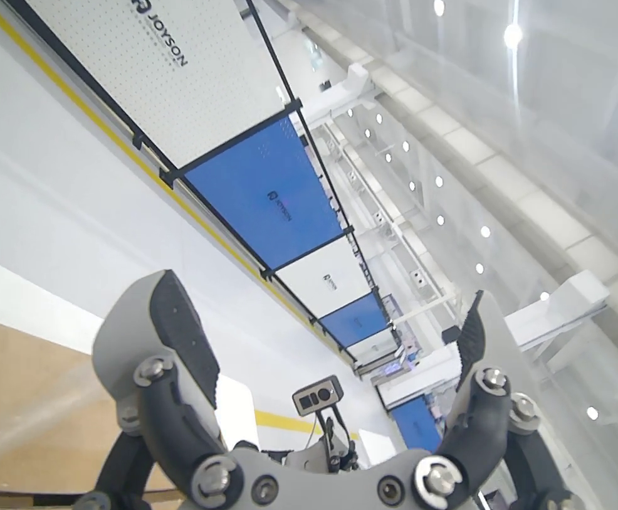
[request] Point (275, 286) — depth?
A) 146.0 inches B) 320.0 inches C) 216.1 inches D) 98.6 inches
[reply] A
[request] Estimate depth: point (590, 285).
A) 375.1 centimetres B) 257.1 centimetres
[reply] A
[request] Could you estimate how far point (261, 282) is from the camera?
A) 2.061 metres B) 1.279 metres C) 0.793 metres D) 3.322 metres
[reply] D
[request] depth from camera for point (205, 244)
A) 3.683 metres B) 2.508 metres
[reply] B
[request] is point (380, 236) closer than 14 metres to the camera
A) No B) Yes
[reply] B
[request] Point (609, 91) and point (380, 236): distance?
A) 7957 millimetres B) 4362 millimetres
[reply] B
